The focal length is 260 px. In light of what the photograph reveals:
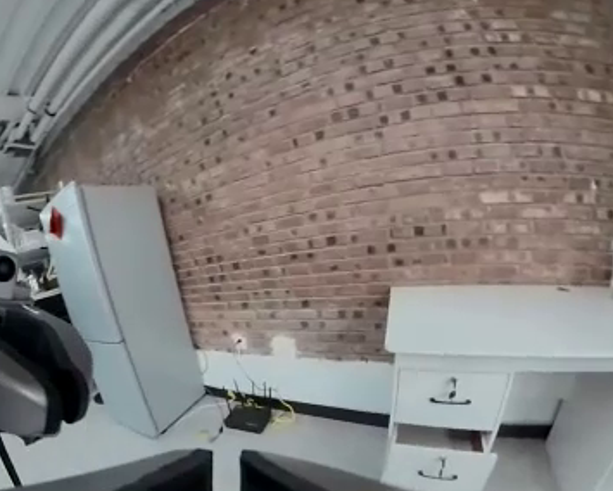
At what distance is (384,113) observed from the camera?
115.6 centimetres

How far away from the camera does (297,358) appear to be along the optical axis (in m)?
1.398

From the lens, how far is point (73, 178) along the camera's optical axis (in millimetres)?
1853

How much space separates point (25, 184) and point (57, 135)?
1147mm

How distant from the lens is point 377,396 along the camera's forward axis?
1.250 m

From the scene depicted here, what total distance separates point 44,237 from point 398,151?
8.522 ft

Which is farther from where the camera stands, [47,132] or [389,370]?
[47,132]

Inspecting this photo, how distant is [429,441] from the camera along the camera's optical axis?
0.646 meters

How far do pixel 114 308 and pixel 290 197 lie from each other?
105.9 centimetres

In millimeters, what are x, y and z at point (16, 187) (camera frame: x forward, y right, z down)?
(2079, -3455, -1055)

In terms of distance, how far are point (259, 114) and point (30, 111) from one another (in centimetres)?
191.5

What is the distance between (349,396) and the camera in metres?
1.299

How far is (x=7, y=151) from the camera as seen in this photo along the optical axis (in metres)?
1.570

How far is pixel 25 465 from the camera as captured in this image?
60.3 centimetres

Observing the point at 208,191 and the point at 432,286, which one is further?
the point at 208,191

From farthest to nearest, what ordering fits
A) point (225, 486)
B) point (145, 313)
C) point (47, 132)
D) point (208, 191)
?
point (47, 132) → point (208, 191) → point (145, 313) → point (225, 486)

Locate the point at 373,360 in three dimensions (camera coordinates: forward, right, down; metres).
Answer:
(1.277, 0.368, 0.560)

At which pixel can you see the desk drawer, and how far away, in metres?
(439, 467), 0.577 metres
